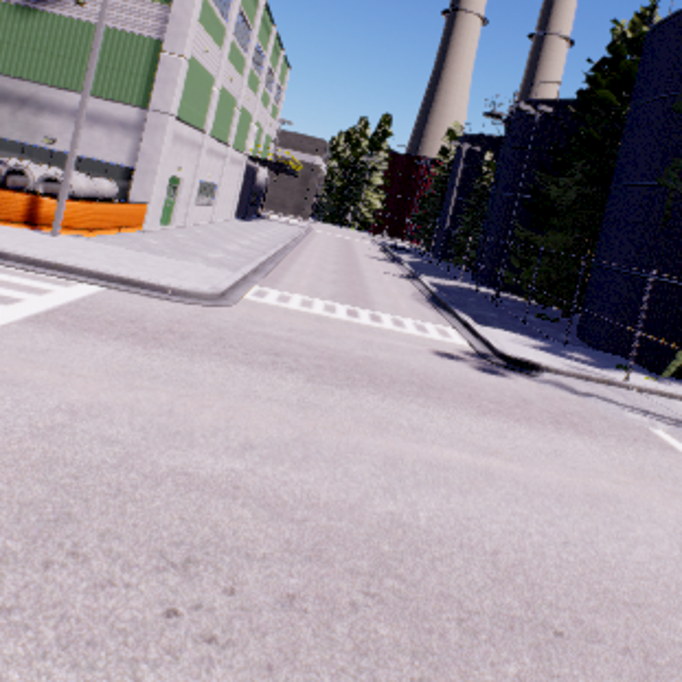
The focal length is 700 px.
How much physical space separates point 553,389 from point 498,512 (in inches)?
338

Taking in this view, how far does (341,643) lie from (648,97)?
2374 centimetres

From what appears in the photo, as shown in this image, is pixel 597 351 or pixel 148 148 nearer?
pixel 597 351

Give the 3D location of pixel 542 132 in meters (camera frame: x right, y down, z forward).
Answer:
(12.40, -12.83, 40.55)

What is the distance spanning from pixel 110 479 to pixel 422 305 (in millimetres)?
20652

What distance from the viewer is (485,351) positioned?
1916 centimetres

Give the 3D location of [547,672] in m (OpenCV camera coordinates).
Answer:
(1.59, 2.45, 5.63)

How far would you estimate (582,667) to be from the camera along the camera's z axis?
577cm

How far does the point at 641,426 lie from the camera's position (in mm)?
14531

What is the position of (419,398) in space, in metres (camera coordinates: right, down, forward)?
(1.49, 0.95, 12.99)

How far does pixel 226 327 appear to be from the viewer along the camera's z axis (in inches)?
607

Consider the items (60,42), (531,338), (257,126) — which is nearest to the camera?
(531,338)

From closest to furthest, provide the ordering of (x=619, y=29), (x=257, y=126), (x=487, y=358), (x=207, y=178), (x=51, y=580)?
(x=51, y=580)
(x=487, y=358)
(x=619, y=29)
(x=207, y=178)
(x=257, y=126)

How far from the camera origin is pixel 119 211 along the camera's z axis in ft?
86.9

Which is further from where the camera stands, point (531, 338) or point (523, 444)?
point (531, 338)

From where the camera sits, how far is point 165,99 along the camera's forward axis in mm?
29251

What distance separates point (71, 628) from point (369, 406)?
276 inches

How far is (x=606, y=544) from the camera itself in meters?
8.18

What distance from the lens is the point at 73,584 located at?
5.60 metres

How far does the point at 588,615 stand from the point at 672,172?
61.7 ft

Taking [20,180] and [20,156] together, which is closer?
[20,180]

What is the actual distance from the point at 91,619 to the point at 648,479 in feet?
28.4

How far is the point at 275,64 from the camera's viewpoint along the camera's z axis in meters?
57.5
